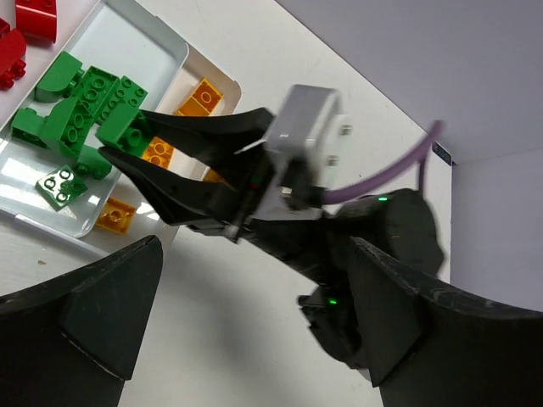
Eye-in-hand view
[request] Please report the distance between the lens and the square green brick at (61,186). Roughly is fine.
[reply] 32 cm
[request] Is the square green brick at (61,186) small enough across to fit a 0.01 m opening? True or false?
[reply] False
